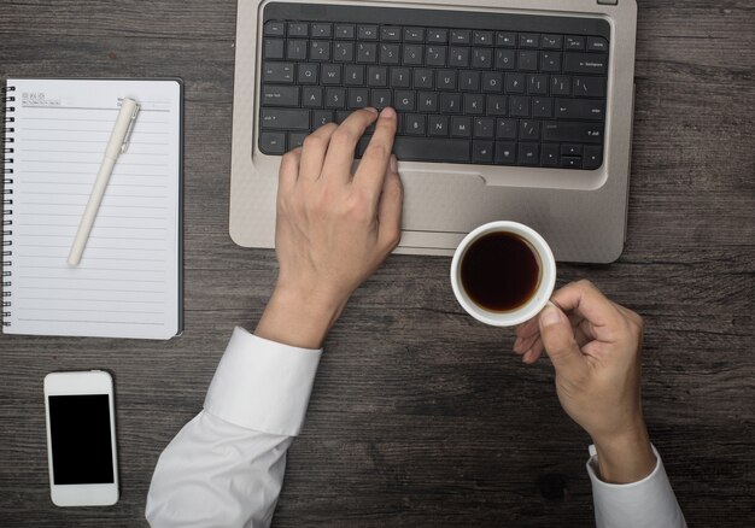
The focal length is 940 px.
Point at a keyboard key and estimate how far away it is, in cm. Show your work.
Location: (431, 150)
Endpoints: (393, 147), (468, 152)
Span in pixels = √((468 - 393)² + (152 - 147)²) = 75 px
Physical span ≈ 6.1 cm
Distance = focal length · physical span / span in pixels = 940 · 6.1 / 75 = 76.5 cm
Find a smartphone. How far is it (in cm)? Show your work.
Location: (81, 439)
Endpoints: (77, 373), (86, 505)
Span in pixels = √((86 - 77)² + (505 - 373)²) = 132 px
Physical span ≈ 11.5 cm
Distance = focal length · physical span / span in pixels = 940 · 11.5 / 132 = 81.9 cm
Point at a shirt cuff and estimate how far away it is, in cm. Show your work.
Location: (263, 385)
Endpoints: (210, 386), (314, 381)
Span in pixels = √((314 - 210)² + (386 - 381)²) = 104 px
Physical span ≈ 8.3 cm
Distance = focal length · physical span / span in pixels = 940 · 8.3 / 104 = 75.0 cm
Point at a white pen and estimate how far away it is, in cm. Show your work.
Location: (104, 175)
Endpoints: (70, 264), (132, 99)
Span in pixels = √((132 - 70)² + (264 - 99)²) = 176 px
Physical span ≈ 14.8 cm
Distance = focal length · physical span / span in pixels = 940 · 14.8 / 176 = 79.0 cm
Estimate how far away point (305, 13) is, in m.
0.759
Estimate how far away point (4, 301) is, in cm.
80.7
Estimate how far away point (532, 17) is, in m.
0.763
